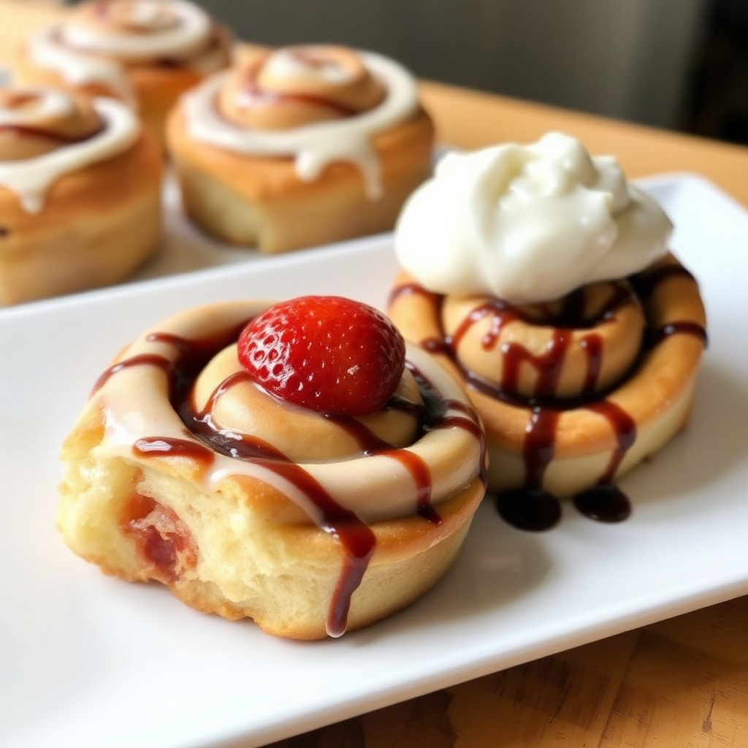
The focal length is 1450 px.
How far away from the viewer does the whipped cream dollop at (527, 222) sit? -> Depth: 31.3 centimetres.
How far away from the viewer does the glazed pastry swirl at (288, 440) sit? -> Depth: 27.3 centimetres.
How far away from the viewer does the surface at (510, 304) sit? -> Depth: 31.9 centimetres.
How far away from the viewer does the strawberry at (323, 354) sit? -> Depth: 27.7 centimetres.
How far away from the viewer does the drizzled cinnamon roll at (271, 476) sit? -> Depth: 26.3 centimetres.
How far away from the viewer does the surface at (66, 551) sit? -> Depth: 29.0 centimetres.
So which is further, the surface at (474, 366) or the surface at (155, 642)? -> It would be the surface at (474, 366).
